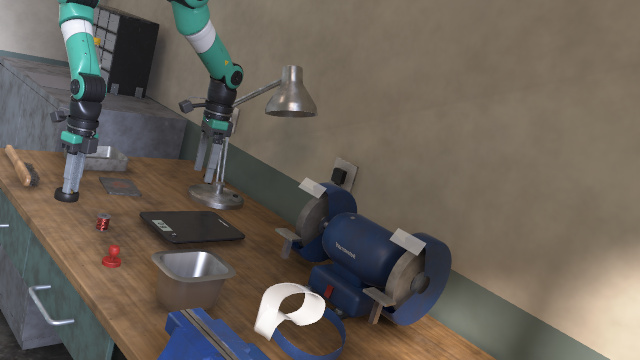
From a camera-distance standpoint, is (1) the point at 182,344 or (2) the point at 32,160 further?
(2) the point at 32,160

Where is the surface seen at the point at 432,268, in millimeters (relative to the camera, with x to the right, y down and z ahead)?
(225, 177, 1094)

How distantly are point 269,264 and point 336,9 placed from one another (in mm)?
738

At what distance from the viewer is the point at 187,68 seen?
2.067 m

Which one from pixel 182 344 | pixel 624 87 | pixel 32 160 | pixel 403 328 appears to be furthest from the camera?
pixel 32 160

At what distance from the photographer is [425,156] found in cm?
131.2

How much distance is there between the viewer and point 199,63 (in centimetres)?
201.0

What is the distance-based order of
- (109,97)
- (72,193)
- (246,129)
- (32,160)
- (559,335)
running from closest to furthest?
(559,335) < (72,193) < (32,160) < (246,129) < (109,97)

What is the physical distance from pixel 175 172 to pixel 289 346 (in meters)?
1.006

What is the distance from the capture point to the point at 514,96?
116.1cm

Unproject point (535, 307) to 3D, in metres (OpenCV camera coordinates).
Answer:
(0.440, 0.260, 1.116)

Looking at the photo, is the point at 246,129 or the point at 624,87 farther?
the point at 246,129

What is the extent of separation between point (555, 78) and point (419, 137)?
0.339 meters

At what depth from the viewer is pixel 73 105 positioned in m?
1.230

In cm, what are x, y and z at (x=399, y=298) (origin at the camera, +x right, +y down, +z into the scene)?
(15.7, 23.4, 107.9)

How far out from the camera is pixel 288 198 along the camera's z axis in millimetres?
1649

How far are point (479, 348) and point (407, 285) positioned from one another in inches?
9.87

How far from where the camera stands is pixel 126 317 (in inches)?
36.17

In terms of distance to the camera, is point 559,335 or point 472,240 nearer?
point 559,335

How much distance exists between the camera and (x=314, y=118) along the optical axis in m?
1.581

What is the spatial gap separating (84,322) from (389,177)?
0.770 m

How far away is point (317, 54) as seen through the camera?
1580 millimetres

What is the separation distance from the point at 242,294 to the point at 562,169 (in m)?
0.689
